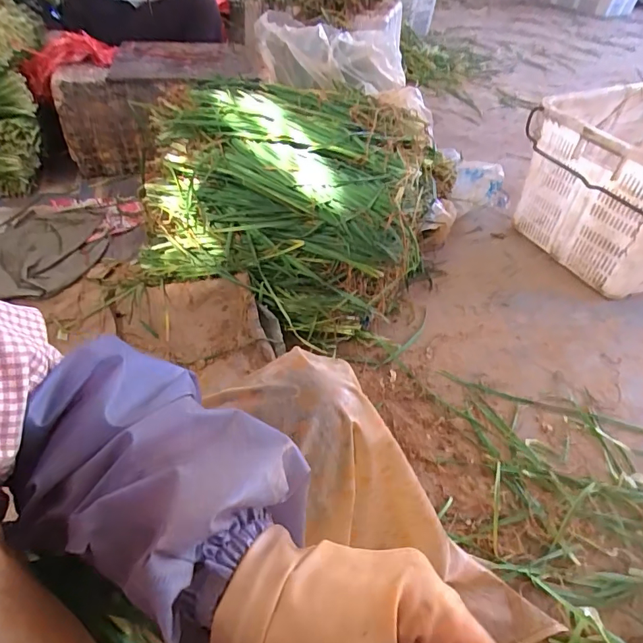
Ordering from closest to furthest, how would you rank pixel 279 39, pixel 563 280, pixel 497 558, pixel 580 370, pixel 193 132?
pixel 497 558 → pixel 193 132 → pixel 580 370 → pixel 563 280 → pixel 279 39

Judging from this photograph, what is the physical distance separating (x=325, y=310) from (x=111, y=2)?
4.406 ft

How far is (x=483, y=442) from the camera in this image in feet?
2.71

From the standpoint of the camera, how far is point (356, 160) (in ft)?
2.92

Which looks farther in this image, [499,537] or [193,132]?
[193,132]

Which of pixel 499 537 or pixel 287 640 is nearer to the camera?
pixel 287 640

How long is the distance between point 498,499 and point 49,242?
1.19 m

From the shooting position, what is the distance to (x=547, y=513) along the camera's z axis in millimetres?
718

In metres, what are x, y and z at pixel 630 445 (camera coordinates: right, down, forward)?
(0.586, 0.234, 0.846)

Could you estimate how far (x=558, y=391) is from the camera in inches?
36.42

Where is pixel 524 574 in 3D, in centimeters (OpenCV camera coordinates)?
(30.0, 37.4, 66.1)

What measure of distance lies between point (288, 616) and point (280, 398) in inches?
6.94

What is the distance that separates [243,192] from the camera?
2.848 feet

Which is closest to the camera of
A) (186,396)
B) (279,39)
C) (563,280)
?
(186,396)

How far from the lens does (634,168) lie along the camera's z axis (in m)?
0.96

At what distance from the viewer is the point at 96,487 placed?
0.24 m

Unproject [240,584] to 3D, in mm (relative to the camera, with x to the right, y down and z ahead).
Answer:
(-38, 123, 208)

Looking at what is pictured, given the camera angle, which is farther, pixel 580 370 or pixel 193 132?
pixel 580 370

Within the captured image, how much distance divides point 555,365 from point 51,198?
4.706ft

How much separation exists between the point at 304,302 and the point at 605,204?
759 mm

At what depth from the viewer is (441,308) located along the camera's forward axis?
1092mm

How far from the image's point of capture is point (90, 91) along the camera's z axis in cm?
124.4

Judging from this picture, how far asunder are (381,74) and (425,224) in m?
0.62
